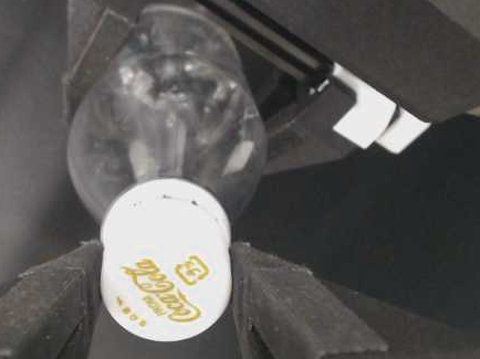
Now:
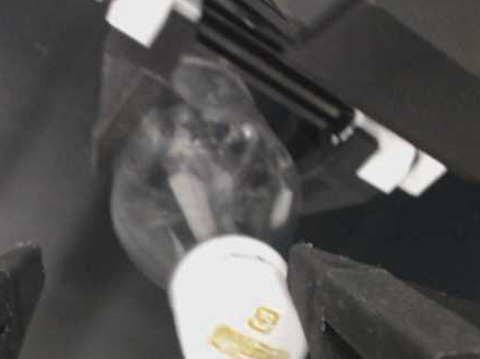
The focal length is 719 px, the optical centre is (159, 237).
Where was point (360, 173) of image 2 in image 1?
[335, 128]
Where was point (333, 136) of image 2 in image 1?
[311, 89]
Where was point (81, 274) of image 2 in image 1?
[59, 228]
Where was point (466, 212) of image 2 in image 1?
[452, 177]
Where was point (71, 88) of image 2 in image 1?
[51, 36]
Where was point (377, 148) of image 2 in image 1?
[356, 102]
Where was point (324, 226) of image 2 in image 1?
[307, 187]
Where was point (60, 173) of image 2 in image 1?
[39, 124]
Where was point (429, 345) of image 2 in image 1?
on the gripper
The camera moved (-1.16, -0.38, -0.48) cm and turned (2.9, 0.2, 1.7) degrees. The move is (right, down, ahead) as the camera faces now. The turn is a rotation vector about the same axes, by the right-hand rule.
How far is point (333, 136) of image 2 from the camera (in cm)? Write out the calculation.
In image 1: (311, 89)
Lens distortion: small
Corrected for the turn = (311, 89) rotated by (-2.9, -0.2, -1.7) degrees = (303, 122)
Disparity in x = 303 - 333 = -30 px
Pixels from centre = 303 - 159 = 144 px
Depth = (focal length * move right - pixels from centre * move ahead) / disparity = (719 * (-1.16) - 144 * (-0.48)) / (-30) = (-834.04 - (-69.12)) / (-30) = -764.92 / (-30) = 25.5 cm
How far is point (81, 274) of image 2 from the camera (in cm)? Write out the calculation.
In image 1: (59, 228)
Lens distortion: small
Corrected for the turn = (59, 228) rotated by (-2.9, -0.2, -1.7) degrees = (57, 267)
Disparity in x = 57 - 81 = -24 px
Pixels from centre = 57 - 159 = -102 px
Depth = (focal length * move right - pixels from centre * move ahead) / disparity = (719 * (-1.16) - (-102) * (-0.48)) / (-24) = (-834.04 - 48.96) / (-24) = -883 / (-24) = 36.8 cm
